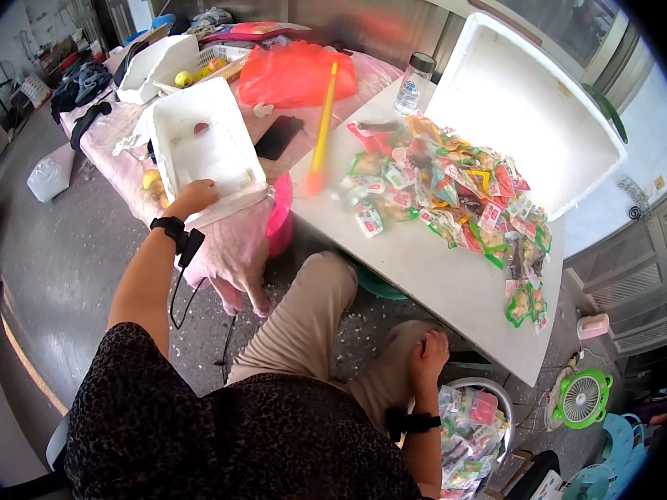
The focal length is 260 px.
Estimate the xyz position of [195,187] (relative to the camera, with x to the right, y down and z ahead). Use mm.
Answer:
(-262, -122, 426)

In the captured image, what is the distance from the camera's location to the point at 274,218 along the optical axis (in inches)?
19.57

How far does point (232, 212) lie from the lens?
0.513 m

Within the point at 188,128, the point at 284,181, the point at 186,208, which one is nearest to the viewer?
the point at 186,208

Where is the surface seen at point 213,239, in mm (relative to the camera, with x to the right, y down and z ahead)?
(-252, -22, 495)

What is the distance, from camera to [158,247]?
308 mm

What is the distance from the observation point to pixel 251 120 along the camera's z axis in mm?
665

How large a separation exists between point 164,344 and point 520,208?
2.679 feet

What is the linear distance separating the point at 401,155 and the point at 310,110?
0.361 metres

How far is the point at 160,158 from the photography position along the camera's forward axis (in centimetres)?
44.4

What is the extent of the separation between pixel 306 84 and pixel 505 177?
0.649 metres

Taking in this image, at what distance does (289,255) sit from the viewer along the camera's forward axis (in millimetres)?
871

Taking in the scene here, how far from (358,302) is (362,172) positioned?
544 millimetres

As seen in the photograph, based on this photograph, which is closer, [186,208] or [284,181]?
[186,208]

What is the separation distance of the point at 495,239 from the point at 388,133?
1.201 ft

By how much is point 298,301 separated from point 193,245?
0.727ft

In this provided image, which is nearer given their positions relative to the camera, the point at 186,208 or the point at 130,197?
the point at 186,208

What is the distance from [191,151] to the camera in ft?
1.819

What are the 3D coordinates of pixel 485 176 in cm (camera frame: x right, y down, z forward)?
(39.9, -18.9, 55.8)

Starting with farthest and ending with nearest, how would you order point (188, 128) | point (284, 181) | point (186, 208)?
1. point (188, 128)
2. point (284, 181)
3. point (186, 208)

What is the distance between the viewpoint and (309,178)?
20.47 inches

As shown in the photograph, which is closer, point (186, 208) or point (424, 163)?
point (186, 208)

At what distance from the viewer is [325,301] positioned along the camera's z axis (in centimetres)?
47.8
